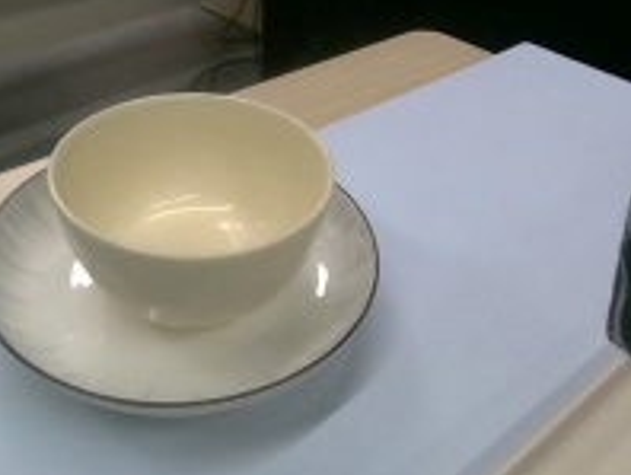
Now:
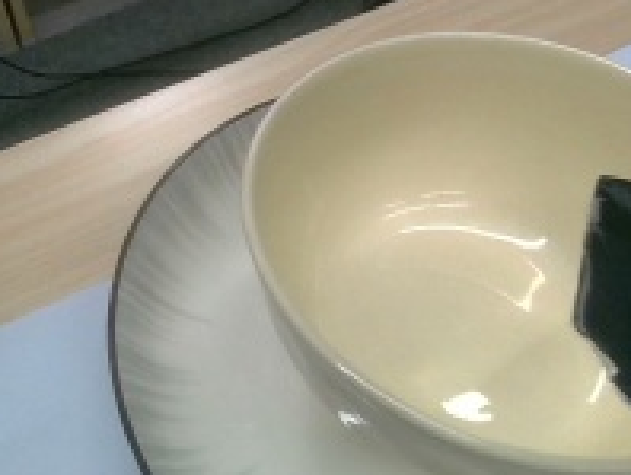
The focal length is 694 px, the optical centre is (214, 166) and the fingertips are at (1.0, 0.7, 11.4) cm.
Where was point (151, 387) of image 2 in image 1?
[4, 302]
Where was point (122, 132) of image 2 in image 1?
out of view
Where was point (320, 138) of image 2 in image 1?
[103, 153]
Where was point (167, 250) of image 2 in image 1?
[14, 232]
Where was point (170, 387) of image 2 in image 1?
[15, 304]
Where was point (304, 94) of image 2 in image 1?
[92, 125]
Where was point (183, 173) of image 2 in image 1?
[27, 191]
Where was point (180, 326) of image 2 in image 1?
[22, 277]
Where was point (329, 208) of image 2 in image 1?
[114, 201]
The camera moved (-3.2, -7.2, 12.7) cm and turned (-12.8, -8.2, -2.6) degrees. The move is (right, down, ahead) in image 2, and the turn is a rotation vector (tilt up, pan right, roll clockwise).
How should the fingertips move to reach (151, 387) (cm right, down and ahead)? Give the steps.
Same point in image 1: (4, 302)
Lens distortion: small
Corrected for the turn = (4, 302) rotated by (12.8, 8.2, 2.6) degrees = (109, 136)
Disparity in y = 136 − 387 = -251 px
Pixels from centre = 136 − 166 = -30 px
Depth = (focal length × move down − pixels from centre × move ahead) / disparity = (694 × (-7.2) − (-30) × 12.7) / (-251) = (-4996.8 − (-381)) / (-251) = -4615.8 / (-251) = 18.4 cm
Right of the camera = (x − centre x) × depth / focal length = (151 − 214) × 18.4 / 694 = -1.7 cm
Down from the camera = (y − centre y) × depth / focal length = (387 − 166) × 18.4 / 694 = 5.9 cm
From the fingertips = (right, down, depth) − fingertips = (-1.7, 5.9, 18.4) − (1.0, 0.7, 11.4) = (-2.7, 5.2, 7.0) cm
Between the fingers? no
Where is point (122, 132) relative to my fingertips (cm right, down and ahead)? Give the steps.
Same point in image 1: out of view, so can't triangulate
Depth ≈ 31.7 cm
Right of the camera = (x − centre x) × depth / focal length = (122 − 214) × 31.7 / 694 = -4.2 cm
Down from the camera = (y − centre y) × depth / focal length = (132 − 166) × 31.7 / 694 = -1.6 cm
From the fingertips = (right, down, depth) − fingertips = (-4.2, -1.6, 31.7) − (1.0, 0.7, 11.4) = (-5.2, -2.3, 20.3) cm
Between the fingers? no
